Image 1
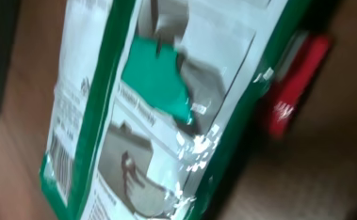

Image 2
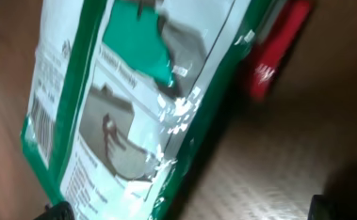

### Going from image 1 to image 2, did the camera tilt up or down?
down

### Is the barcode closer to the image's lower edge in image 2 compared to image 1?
no

